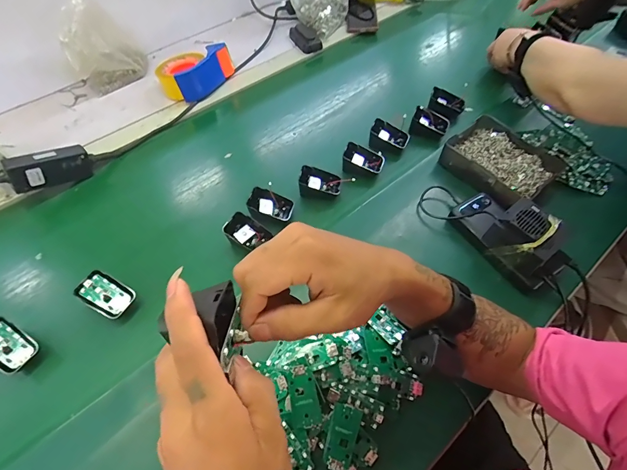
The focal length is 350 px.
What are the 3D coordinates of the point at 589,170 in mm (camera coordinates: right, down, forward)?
(471, -109, 601)

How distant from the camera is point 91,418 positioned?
427 millimetres

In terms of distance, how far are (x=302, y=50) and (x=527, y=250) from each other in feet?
2.193

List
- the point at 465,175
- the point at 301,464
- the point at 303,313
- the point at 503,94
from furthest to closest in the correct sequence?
1. the point at 503,94
2. the point at 465,175
3. the point at 301,464
4. the point at 303,313

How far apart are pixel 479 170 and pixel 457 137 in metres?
0.086

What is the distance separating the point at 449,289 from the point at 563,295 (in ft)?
0.964

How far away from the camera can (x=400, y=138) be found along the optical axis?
0.648m

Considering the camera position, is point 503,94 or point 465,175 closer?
point 465,175

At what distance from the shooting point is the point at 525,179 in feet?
1.851

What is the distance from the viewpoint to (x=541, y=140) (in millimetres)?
630

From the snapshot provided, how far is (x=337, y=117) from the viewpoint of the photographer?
2.377ft

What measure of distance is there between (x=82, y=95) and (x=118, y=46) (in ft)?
0.452

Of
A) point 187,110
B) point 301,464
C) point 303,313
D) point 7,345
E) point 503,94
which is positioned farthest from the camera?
point 503,94

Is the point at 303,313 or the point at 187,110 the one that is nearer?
the point at 303,313

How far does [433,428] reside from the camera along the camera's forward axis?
1.306 feet

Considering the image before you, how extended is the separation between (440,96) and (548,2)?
371 mm

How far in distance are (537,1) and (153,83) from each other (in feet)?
2.861

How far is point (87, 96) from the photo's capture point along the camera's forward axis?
30.66 inches

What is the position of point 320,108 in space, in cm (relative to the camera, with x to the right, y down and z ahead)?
(1.5, -26.4, 73.3)

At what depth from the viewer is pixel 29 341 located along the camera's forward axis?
445 millimetres

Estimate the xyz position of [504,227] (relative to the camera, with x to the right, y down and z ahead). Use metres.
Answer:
(0.250, -0.009, 0.462)

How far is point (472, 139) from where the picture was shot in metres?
0.615

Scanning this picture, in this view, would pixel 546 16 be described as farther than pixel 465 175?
Yes
